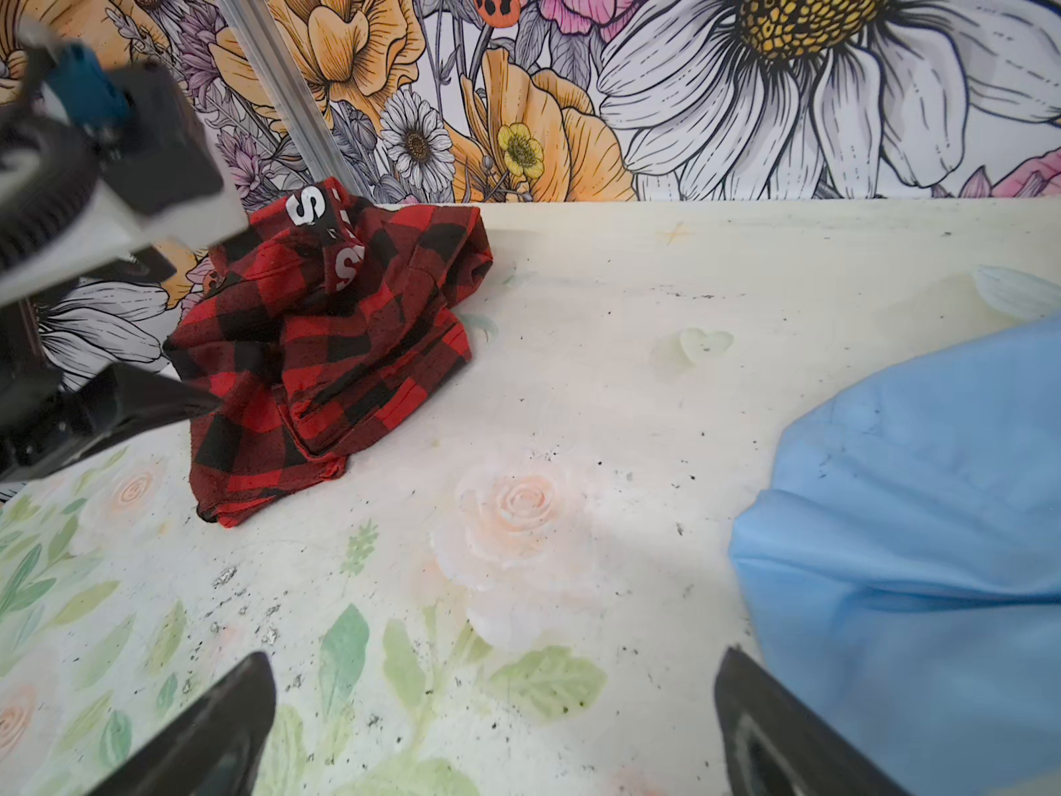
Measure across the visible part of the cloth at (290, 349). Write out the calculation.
Real span ≈ 27.6 cm
Opposite edges: (192, 436), (453, 207)
Span in the image = sqrt((453 - 192)^2 + (436 - 207)^2) = 347 px
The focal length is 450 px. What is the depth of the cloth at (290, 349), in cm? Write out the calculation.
Depth = focal length * real span / span in the image = 450 * 27.6 / 347 = 35.8 cm
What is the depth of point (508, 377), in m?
0.343
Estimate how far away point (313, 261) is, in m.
0.386
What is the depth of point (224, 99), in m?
0.593
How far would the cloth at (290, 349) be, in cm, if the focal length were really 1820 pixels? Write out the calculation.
Depth = focal length * real span / span in the image = 1820 * 27.6 / 347 = 144.8 cm
